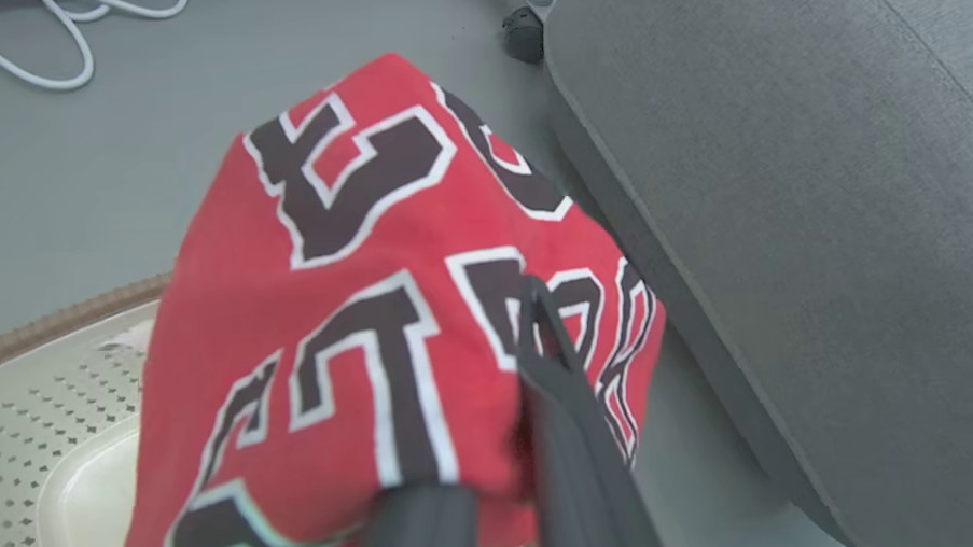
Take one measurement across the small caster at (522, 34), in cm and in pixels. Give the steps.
Real span ~ 6.0 cm
Edge pixels: (522, 8), (522, 60)
Span in the image = 60 - 8 = 52 px
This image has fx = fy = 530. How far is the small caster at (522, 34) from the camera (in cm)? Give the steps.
Depth = focal length * real span / span in the image = 530 * 6.0 / 52 = 61.2 cm
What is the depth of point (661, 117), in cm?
39.8
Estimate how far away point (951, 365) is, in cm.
28.8
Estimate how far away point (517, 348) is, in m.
0.078
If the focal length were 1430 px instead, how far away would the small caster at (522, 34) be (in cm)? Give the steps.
Depth = focal length * real span / span in the image = 1430 * 6.0 / 52 = 165.0 cm
